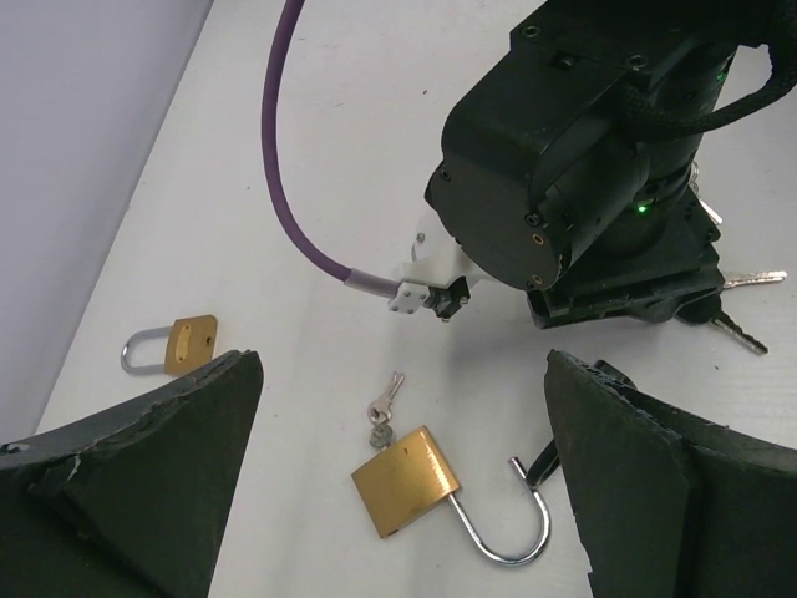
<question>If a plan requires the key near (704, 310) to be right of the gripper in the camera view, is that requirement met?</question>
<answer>Yes</answer>
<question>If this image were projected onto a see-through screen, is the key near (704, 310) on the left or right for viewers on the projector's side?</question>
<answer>Right</answer>
